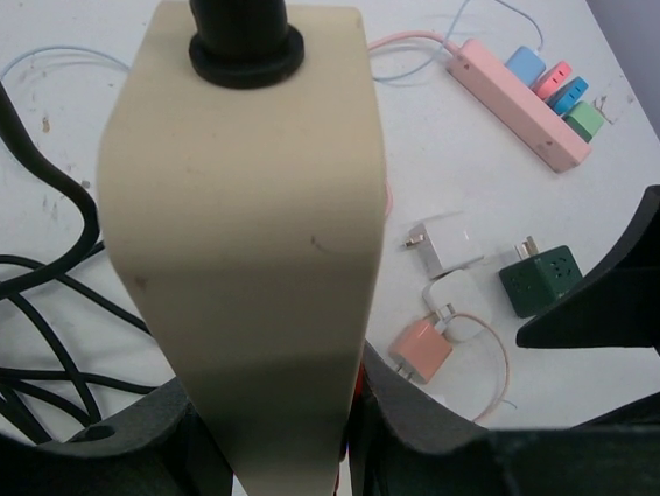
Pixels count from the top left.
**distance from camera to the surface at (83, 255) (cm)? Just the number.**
35

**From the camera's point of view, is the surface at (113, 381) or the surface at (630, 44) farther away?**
surface at (630, 44)

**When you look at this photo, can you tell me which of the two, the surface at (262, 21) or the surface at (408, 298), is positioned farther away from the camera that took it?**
surface at (408, 298)

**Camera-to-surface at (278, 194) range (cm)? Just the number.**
5

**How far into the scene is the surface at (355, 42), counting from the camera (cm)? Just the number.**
6

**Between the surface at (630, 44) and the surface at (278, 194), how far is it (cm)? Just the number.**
91

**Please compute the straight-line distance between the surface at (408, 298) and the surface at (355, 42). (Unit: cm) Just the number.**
40

